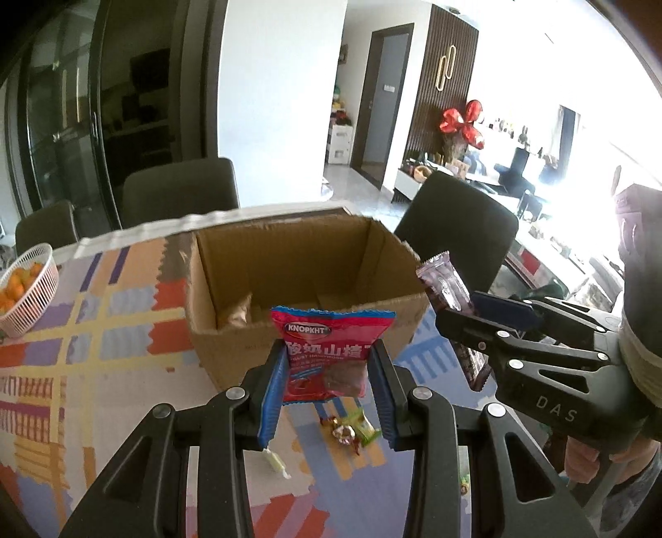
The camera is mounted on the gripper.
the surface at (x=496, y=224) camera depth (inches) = 24
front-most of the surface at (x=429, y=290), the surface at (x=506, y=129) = surface at (x=429, y=290)
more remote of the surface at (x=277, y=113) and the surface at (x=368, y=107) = surface at (x=368, y=107)
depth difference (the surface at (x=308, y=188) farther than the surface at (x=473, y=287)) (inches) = 31
